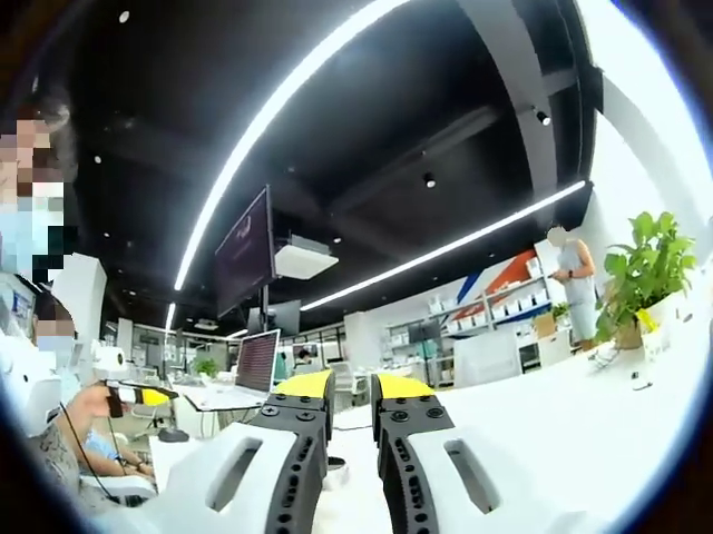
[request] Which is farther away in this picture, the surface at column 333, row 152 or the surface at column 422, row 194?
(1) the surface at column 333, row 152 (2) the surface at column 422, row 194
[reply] (2)
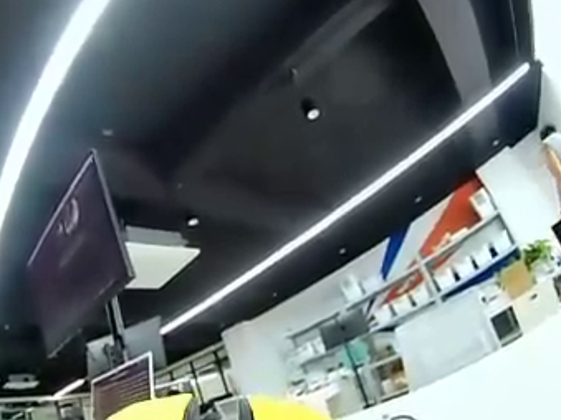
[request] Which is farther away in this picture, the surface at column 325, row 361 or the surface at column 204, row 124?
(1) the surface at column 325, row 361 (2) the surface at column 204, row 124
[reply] (1)
